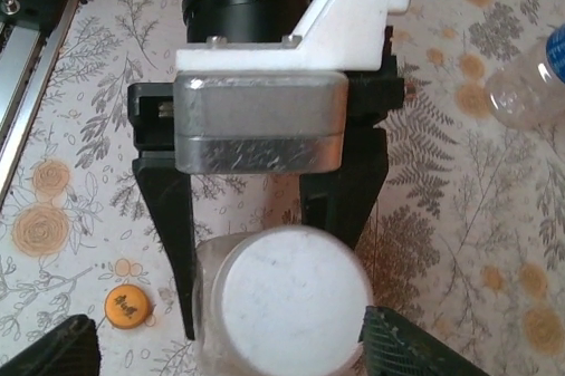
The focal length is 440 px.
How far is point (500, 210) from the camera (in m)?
0.386
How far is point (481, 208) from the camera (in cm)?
38.3
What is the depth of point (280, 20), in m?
0.170
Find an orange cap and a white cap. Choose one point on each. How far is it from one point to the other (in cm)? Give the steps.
Orange cap: at (128, 307), depth ~ 29.5 cm
White cap: at (294, 304), depth ~ 10.4 cm
Gap in the image plane ~ 9.8 cm
Depth gap = 29.5 - 10.4 = 19.1 cm
Distance = sqrt(gap in the image plane**2 + depth gap**2) = sqrt(9.8**2 + 19.1**2) = 21.5 cm
